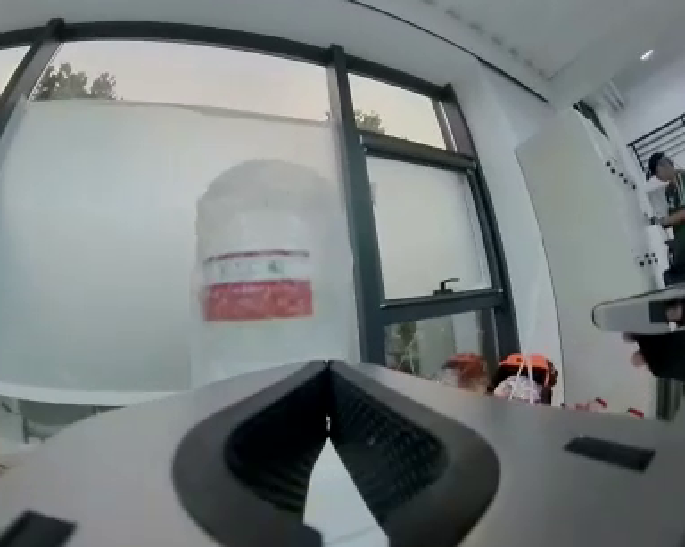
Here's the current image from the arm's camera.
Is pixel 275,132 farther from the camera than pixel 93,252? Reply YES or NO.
YES
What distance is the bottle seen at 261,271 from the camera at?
0.370 metres
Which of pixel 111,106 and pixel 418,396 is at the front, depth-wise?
pixel 418,396
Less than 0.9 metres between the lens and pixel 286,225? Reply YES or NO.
YES
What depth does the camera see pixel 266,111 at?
1.117 metres
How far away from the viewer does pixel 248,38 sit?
1.096 metres
